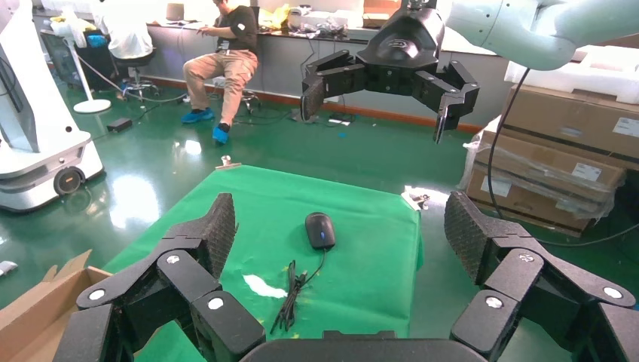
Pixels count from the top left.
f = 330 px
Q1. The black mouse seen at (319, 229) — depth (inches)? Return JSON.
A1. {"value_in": 27.9}

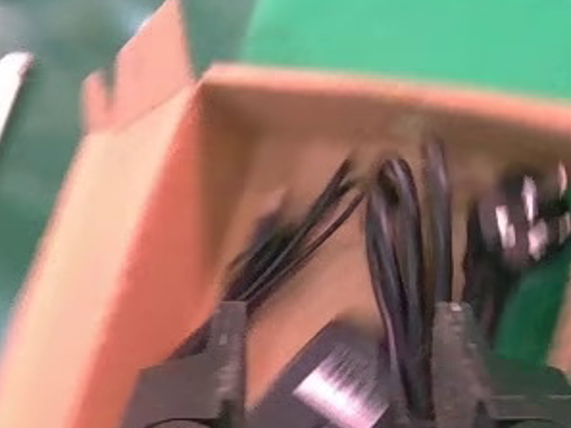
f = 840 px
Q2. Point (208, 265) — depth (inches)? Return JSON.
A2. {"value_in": 15.4}

